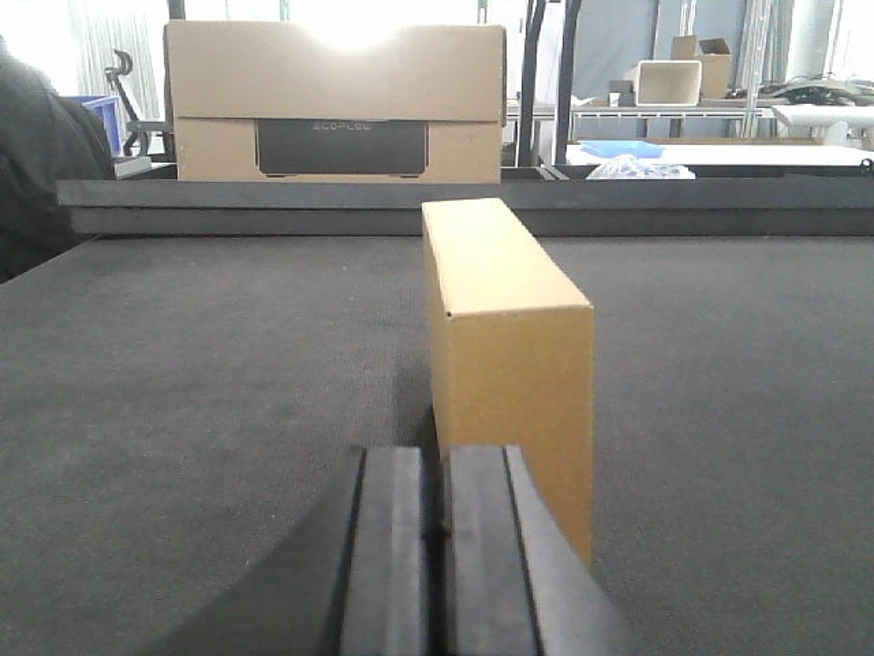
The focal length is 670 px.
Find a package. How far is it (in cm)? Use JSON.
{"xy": [275, 103], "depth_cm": 97.6}
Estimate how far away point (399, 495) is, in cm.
10.1
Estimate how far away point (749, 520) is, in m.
0.368
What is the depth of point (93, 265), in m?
0.875
